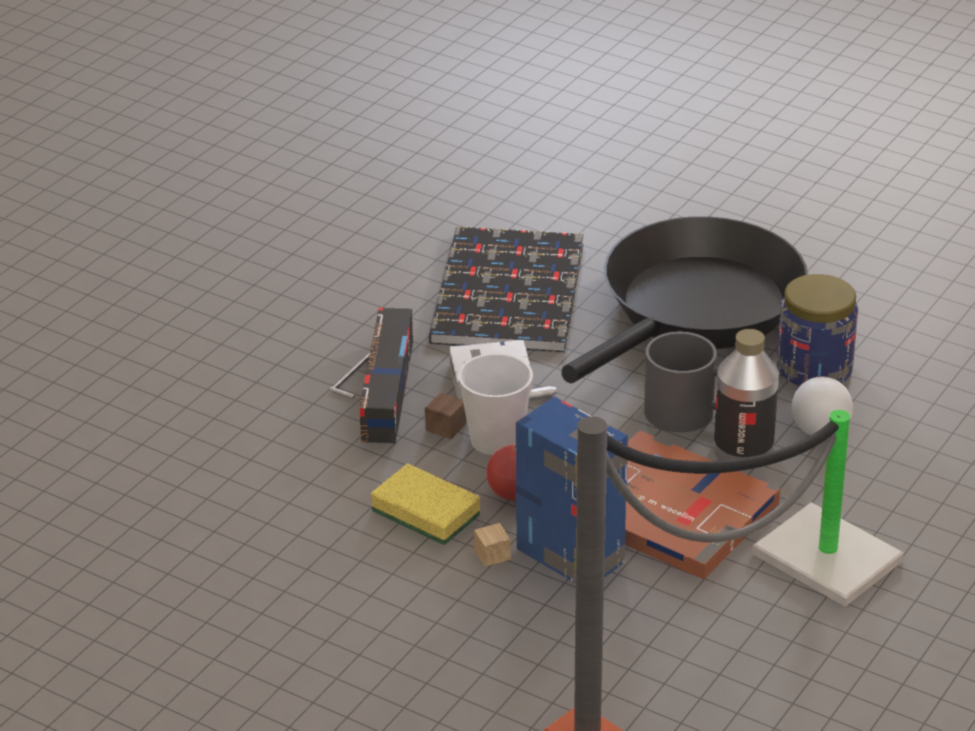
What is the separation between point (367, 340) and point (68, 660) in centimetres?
61.0

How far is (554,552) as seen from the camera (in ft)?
8.460

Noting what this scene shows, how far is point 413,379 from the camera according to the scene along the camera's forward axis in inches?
112.98

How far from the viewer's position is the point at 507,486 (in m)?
2.657

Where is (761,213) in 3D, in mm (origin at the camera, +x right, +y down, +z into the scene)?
(342, -190, 3146)

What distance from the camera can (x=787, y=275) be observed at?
9.823 feet

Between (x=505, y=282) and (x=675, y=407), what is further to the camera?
(x=505, y=282)

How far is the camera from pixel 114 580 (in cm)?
259.1

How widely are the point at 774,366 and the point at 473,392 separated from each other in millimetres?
323

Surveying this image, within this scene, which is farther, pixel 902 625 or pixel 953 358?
pixel 953 358

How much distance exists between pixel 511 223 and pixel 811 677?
2.875 ft

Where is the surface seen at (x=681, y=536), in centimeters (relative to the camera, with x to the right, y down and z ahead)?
(18.1, 16.0, 235.4)

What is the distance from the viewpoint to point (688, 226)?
3.057m

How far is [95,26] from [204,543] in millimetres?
1174

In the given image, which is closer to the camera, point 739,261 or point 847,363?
point 847,363

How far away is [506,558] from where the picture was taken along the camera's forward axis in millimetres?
2606

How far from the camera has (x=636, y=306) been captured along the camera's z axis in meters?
2.975
